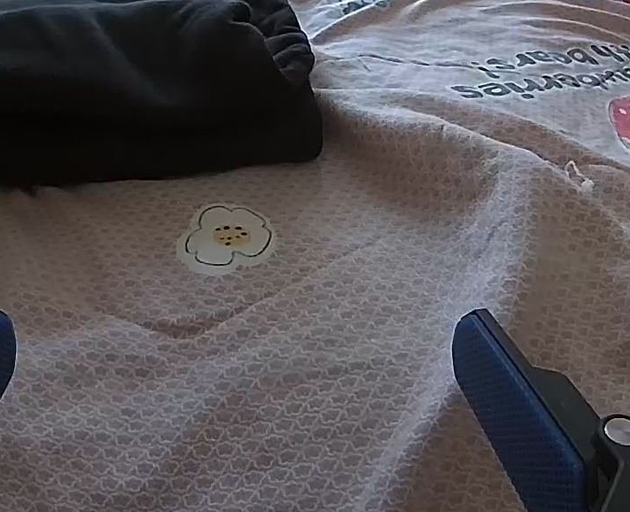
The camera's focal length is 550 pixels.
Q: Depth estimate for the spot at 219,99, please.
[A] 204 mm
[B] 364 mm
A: A
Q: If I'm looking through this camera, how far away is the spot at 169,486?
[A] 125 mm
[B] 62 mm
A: A
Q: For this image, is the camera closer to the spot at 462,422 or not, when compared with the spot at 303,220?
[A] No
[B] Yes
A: B
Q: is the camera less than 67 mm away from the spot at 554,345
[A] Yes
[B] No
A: B
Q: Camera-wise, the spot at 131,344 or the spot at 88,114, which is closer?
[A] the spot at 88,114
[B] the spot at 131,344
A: B
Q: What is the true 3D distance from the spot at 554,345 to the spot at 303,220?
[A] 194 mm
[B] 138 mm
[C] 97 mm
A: C
